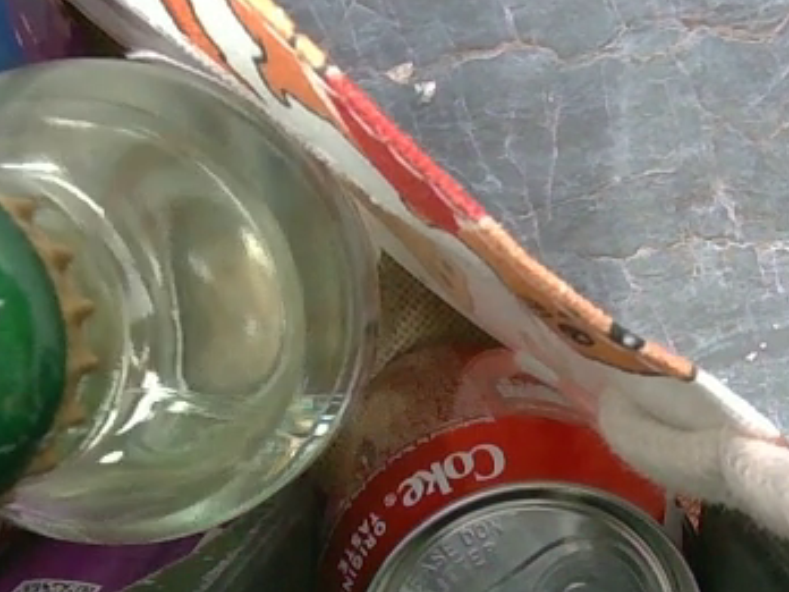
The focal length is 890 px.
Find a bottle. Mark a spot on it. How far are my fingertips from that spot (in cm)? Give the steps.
Where the fingertips would meet: pixel (510, 513), depth ≈ 14.9 cm
Bottle: pixel (26, 354), depth ≈ 6.6 cm
Forward = object depth - fingertip depth = 6.6 - 14.9 = -8.3 cm
Right of the fingertips ≈ -3.6 cm
Down from the fingertips ≈ -2.1 cm
Straight-line distance = sqrt(forward^2 + right^2 + down^2) = sqrt((-8.3)^2 + (-3.6)^2 + (-2.1)^2) = 9.3 cm
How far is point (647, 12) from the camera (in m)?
0.224
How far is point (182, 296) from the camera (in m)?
0.091
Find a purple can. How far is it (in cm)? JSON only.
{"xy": [35, 590], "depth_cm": 13.0}
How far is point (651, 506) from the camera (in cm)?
13.1
